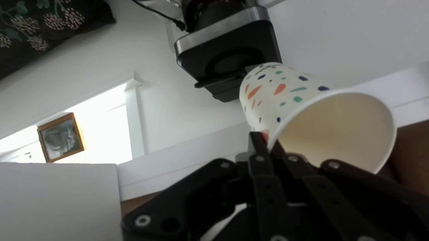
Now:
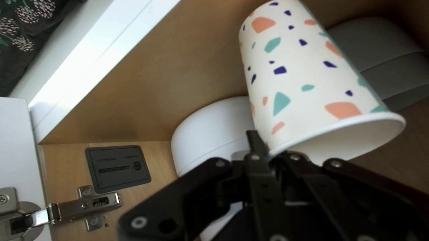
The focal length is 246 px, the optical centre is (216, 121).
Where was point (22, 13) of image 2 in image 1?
[50, 19]
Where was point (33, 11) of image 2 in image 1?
[61, 20]
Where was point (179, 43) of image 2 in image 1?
hidden
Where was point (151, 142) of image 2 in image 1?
hidden
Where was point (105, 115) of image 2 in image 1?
hidden
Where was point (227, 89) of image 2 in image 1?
hidden
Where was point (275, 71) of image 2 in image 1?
hidden
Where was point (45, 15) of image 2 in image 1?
[71, 26]
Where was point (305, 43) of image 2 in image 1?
hidden
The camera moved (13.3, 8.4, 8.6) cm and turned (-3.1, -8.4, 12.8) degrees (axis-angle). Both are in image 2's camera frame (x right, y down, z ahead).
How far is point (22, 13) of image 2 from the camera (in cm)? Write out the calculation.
Same point in image 1: (50, 19)
Lens distortion: small
Corrected for the turn = (50, 19) rotated by (3.1, 8.4, -12.8) degrees = (77, 46)
Shift in x = 77 - 22 = 55 px
Pixels from centre = 77 - 216 = -139 px
Depth = (focal length * move right - pixels from centre * move ahead) / shift = (246 * 13.3 - (-139) * 8.6) / 55 = (3271.8 - (-1195.4)) / 55 = 4467.2 / 55 = 81.2 cm
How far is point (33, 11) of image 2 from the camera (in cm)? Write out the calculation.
Same point in image 1: (61, 20)
Lens distortion: small
Corrected for the turn = (61, 20) rotated by (3.1, 8.4, -12.8) degrees = (87, 44)
Shift in x = 87 - 33 = 54 px
Pixels from centre = 87 - 216 = -129 px
Depth = (focal length * move right - pixels from centre * move ahead) / shift = (246 * 13.3 - (-129) * 8.6) / 54 = (3271.8 - (-1109.4)) / 54 = 4381.2 / 54 = 81.1 cm
